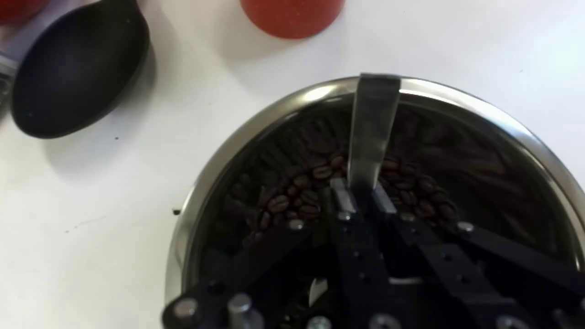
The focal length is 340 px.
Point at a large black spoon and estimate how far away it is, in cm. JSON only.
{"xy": [82, 63], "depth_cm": 22.4}
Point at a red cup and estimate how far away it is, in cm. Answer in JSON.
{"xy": [289, 18], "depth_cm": 22.2}
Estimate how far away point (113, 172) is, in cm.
24.2
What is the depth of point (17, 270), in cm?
23.3
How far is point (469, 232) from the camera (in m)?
0.118
